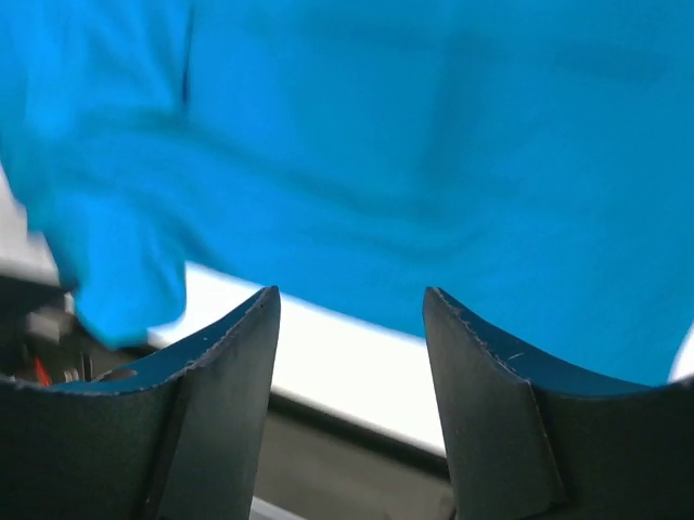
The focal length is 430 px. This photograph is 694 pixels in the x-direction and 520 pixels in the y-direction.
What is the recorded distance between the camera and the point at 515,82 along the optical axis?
0.900 ft

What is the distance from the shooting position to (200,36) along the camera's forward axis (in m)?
0.330

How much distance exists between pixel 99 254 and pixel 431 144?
1.117ft

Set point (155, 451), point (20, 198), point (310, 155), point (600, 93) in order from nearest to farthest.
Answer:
point (155, 451)
point (600, 93)
point (310, 155)
point (20, 198)

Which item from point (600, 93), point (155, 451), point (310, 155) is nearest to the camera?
point (155, 451)

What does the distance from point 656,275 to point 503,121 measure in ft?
0.475

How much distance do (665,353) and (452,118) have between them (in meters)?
0.220

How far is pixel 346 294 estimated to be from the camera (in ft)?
1.159

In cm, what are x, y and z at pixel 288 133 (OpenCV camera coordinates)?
(-4.9, -10.1, 32.9)

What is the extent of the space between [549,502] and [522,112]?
10.64 inches

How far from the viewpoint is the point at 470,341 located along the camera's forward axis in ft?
0.318

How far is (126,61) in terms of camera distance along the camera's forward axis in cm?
35.4

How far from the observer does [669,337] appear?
28.7 centimetres

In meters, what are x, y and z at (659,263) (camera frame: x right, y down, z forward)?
(0.203, 0.000, 0.277)

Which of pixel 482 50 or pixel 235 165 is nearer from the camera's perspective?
pixel 482 50

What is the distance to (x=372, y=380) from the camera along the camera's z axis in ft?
1.205

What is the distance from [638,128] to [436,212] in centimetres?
13.6

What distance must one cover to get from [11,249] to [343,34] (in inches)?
16.71

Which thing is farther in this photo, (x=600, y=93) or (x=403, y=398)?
(x=403, y=398)

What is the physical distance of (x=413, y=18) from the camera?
0.282m

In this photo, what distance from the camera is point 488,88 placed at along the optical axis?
0.280m

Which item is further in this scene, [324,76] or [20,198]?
[20,198]

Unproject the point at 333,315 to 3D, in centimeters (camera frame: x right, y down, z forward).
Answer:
(-1.6, 4.5, 36.2)
